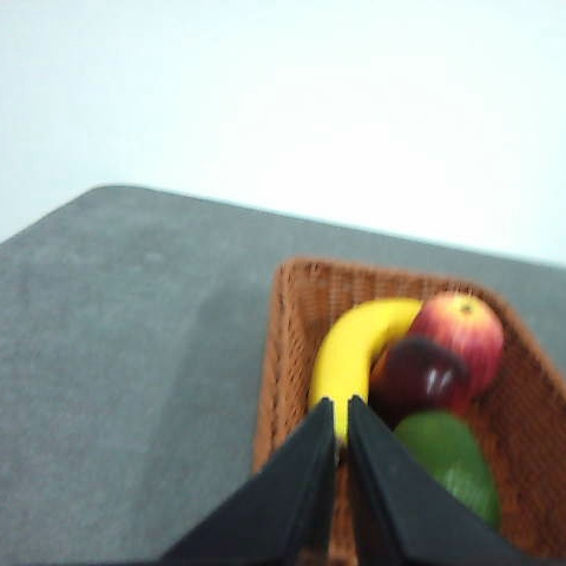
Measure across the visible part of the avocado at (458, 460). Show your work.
Real size ≈ 5.9 cm
Edge pixels: (414, 415), (499, 501)
Size in pixels = √((499 - 414)² + (501 - 415)²) = 121 px
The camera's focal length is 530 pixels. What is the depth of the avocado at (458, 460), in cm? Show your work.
Distance = focal length × real size / size in pixels = 530 × 5.9 / 121 = 25.8 cm
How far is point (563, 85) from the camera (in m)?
0.669
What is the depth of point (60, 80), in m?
0.647
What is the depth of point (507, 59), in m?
0.655
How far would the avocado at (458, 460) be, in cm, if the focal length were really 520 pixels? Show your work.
Distance = focal length × real size / size in pixels = 520 × 5.9 / 121 = 25.4 cm
